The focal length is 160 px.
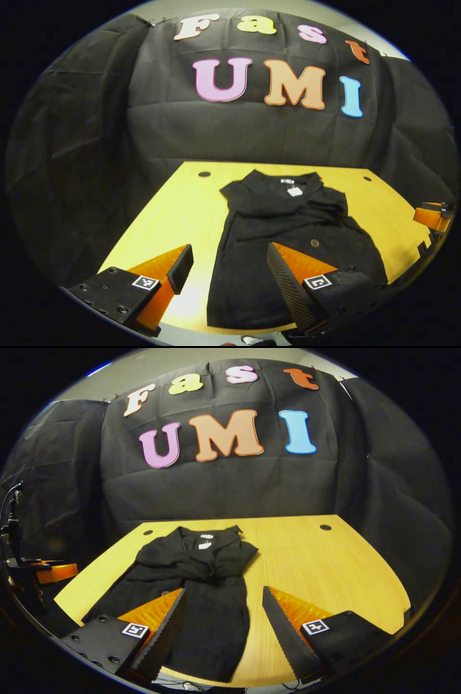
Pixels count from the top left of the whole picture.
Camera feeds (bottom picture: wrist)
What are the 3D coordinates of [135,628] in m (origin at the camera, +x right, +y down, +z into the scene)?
(-0.052, 0.067, 0.055)

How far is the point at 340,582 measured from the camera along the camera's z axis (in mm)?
299

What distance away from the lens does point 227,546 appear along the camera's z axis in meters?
0.50

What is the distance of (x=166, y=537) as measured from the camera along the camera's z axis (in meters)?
0.60

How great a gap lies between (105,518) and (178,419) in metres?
0.94

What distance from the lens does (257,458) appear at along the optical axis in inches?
28.83

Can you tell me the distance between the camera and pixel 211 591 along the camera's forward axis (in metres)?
0.33

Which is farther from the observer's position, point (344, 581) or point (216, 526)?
point (216, 526)

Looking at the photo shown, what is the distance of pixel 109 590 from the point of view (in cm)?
30.0

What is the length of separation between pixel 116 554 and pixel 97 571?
140 millimetres

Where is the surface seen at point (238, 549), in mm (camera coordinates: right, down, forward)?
(25, 97, 475)

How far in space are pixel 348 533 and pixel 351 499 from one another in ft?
1.14

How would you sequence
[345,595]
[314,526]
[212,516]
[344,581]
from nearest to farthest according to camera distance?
[345,595] < [344,581] < [314,526] < [212,516]

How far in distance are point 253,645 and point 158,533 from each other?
2.188 ft

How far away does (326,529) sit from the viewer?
576 mm

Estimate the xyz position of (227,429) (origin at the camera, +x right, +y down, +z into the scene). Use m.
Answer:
(-0.004, -0.536, 0.688)

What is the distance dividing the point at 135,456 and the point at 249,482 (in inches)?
28.21

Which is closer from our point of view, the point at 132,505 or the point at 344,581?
the point at 344,581

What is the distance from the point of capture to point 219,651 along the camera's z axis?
0.17m

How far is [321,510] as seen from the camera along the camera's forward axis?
77.6 cm

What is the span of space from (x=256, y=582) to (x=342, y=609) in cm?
22.5

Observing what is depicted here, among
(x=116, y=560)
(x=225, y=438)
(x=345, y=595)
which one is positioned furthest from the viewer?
(x=225, y=438)

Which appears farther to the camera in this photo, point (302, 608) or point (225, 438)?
point (225, 438)
